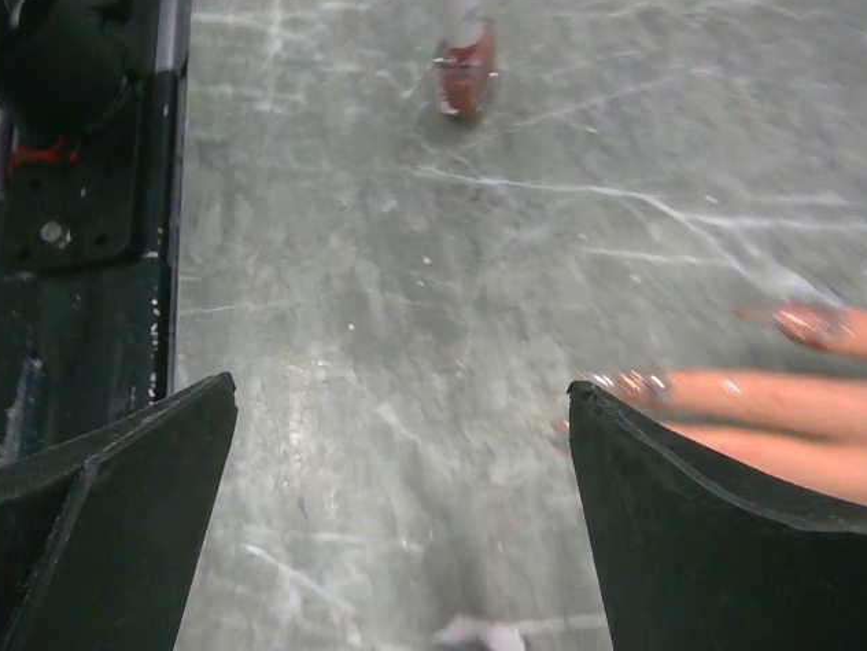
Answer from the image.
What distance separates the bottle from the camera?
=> ~26.0 cm.
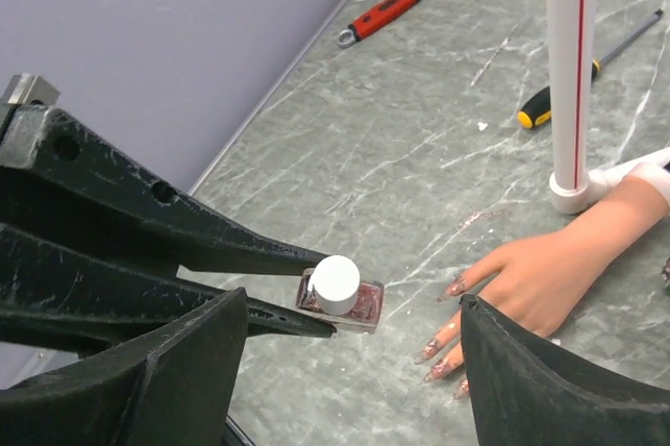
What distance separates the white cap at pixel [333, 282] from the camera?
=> ~14.8 cm.
